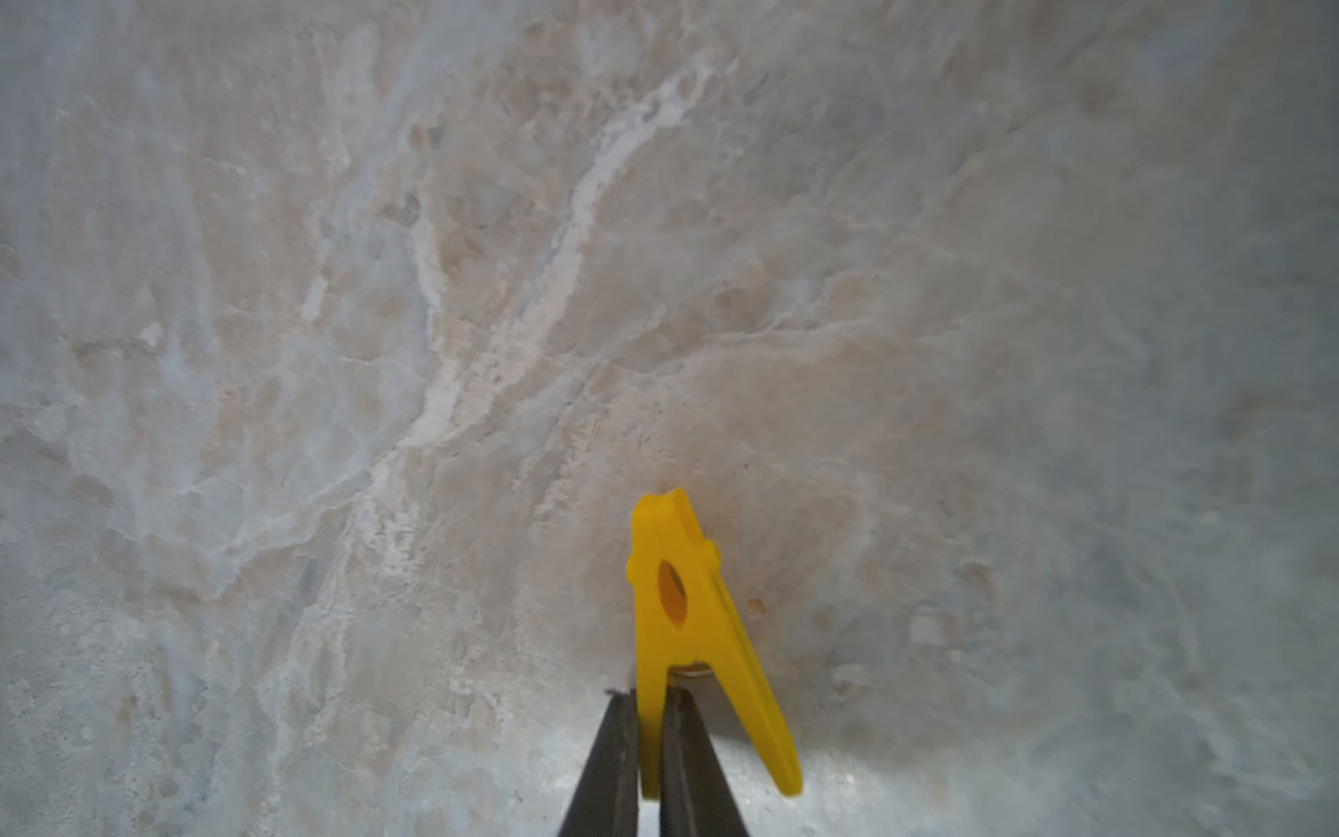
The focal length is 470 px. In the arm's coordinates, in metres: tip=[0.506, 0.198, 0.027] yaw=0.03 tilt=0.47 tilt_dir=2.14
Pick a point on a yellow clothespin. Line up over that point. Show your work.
Yellow clothespin: pixel (687, 637)
Going straight down, the gripper lands at: (652, 712)
Offset right in the image: about 0.009 m
Offset up in the image: about 0.019 m
Image right, in the arm's axes = (cos(yaw), sin(yaw)) = (cos(0.03), sin(0.03)) = (1.000, 0.030)
Image up, in the arm's axes = (-sin(yaw), cos(yaw)) = (-0.030, 1.000)
Move = offset right * image right + offset up * image up = 0.009 * (1.000, 0.030) + 0.019 * (-0.030, 1.000) = (0.008, 0.019) m
New position = tip + move = (0.506, 0.198) + (0.008, 0.019) = (0.514, 0.217) m
Length of the move = sqrt(0.008^2 + 0.019^2) = 0.021 m
Already lined up (within 0.02 m)? 0.021 >= 0.02, so no
